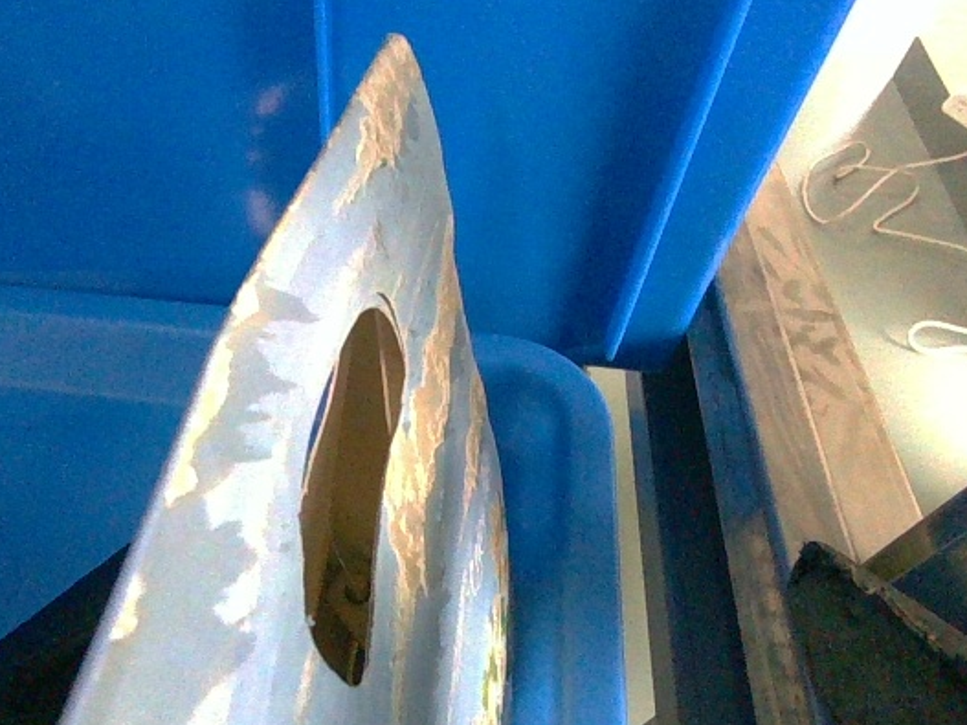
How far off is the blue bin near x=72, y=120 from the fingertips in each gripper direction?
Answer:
left 110 millimetres / up 30 millimetres / forward 139 millimetres
